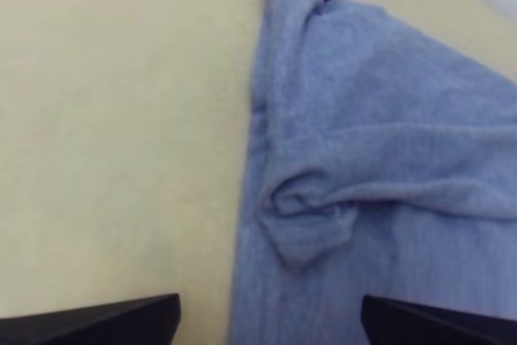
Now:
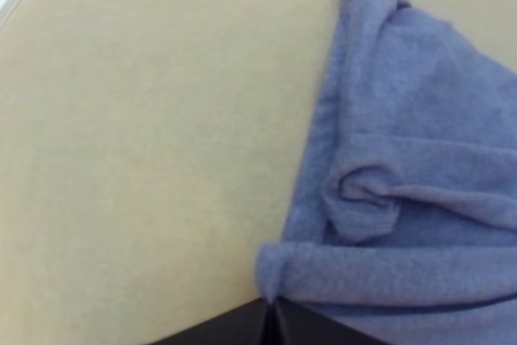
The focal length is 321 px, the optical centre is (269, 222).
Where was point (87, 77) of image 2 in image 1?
[8, 119]
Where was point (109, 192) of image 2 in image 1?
[29, 250]
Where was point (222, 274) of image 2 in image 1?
hidden
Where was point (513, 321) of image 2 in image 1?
out of view
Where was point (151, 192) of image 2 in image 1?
[70, 249]
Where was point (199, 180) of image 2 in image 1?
[121, 233]
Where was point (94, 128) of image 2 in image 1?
[13, 177]
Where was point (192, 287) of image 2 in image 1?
out of view
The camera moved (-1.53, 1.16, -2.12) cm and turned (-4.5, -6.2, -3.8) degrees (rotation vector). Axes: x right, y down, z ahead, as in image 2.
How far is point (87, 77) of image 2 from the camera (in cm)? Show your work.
In image 1: (8, 119)
Lens distortion: too large to triangulate
Depth by eye ≈ 15.7 cm
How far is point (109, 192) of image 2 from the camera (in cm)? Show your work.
In image 1: (29, 250)
Lens distortion: too large to triangulate
Depth by eye ≈ 14.9 cm
